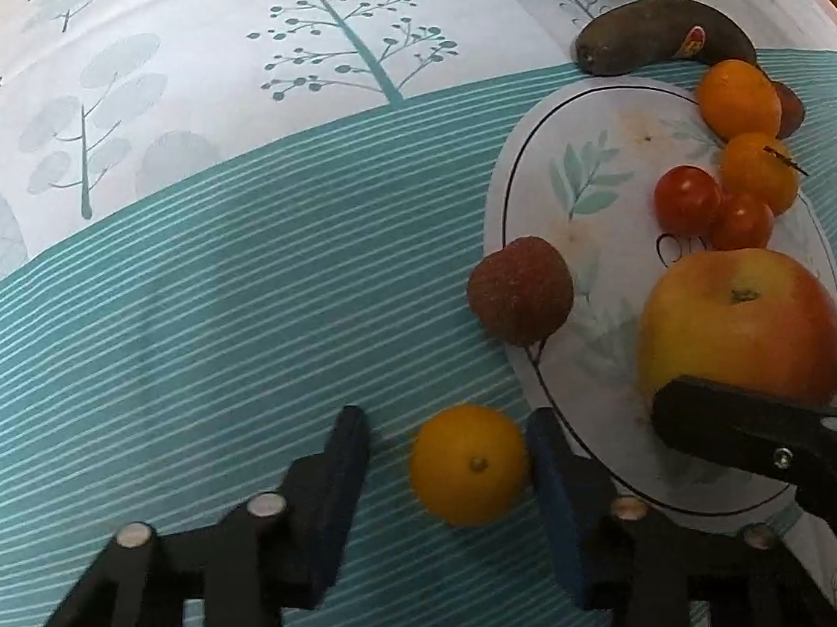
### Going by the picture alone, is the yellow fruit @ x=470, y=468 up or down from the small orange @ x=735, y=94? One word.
down

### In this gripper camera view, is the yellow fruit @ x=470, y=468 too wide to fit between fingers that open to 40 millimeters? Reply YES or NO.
NO

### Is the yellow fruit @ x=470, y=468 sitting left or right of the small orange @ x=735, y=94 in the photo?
left

